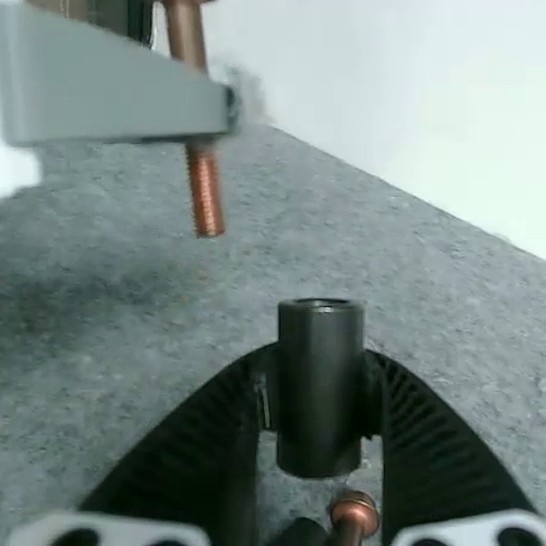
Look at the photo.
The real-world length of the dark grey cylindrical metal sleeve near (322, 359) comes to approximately 3.7cm.
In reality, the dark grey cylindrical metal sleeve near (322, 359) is 1.8cm wide.
